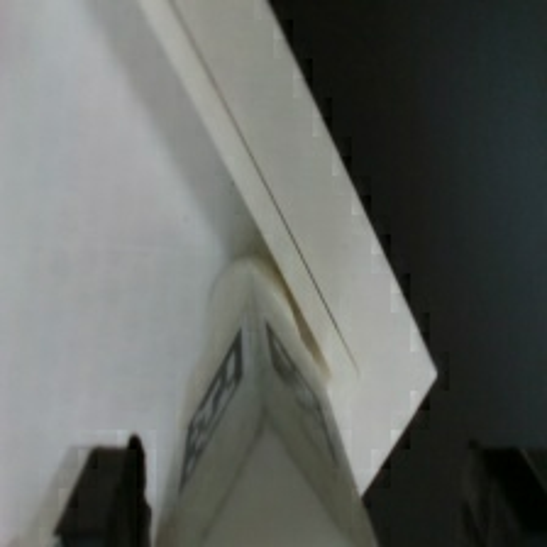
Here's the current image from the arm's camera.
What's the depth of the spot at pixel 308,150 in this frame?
11.7cm
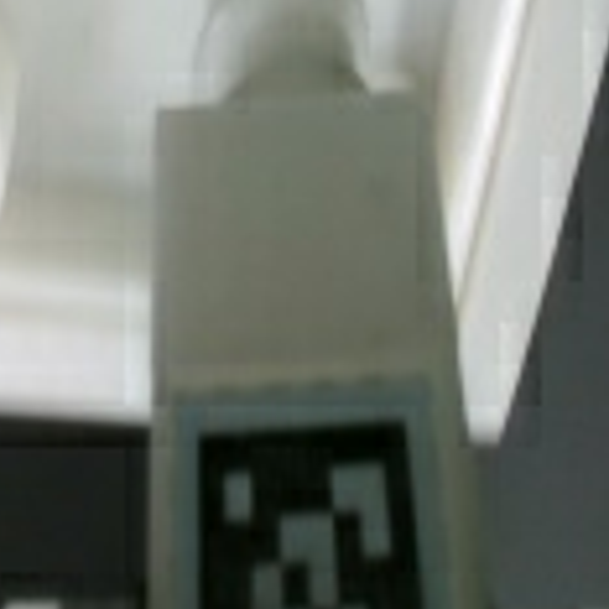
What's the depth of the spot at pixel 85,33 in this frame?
21.9cm
